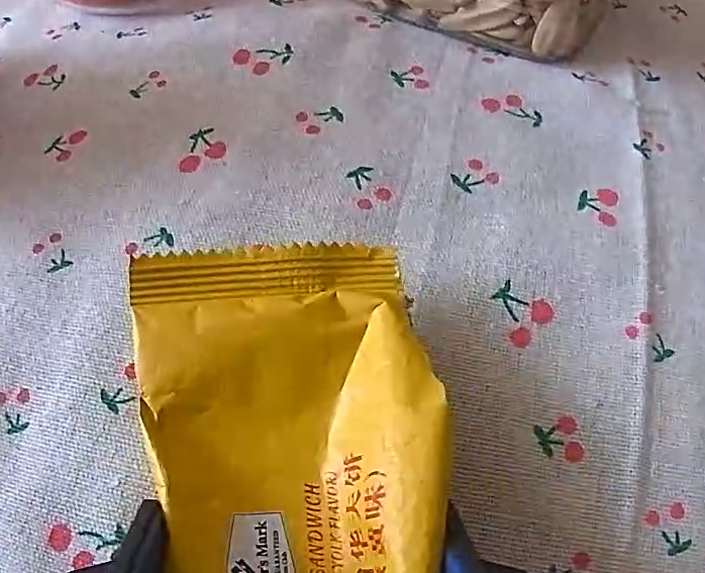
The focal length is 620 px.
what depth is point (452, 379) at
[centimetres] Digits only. 13.8
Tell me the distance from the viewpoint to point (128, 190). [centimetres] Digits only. 16.8
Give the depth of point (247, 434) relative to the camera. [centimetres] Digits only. 11.3
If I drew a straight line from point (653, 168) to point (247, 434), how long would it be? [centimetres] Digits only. 14.1
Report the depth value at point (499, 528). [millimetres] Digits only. 121
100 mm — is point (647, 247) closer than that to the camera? No
